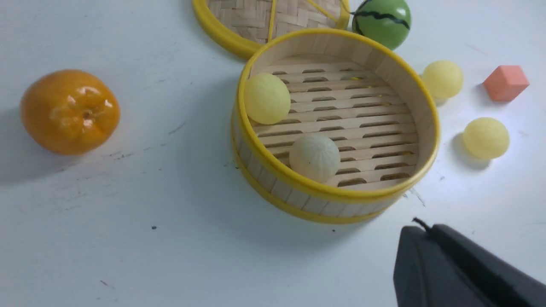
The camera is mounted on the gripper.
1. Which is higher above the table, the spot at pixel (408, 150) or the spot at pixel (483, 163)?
The spot at pixel (408, 150)
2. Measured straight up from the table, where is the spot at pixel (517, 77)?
3.6 cm
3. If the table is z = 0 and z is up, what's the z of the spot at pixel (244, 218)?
0.0 cm
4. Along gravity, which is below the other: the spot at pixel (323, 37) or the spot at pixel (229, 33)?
The spot at pixel (229, 33)
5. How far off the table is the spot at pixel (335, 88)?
2.6 cm
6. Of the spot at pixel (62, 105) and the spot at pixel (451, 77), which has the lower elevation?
The spot at pixel (451, 77)
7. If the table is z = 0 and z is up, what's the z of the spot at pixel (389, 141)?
2.6 cm
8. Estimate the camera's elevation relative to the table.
36.5 cm
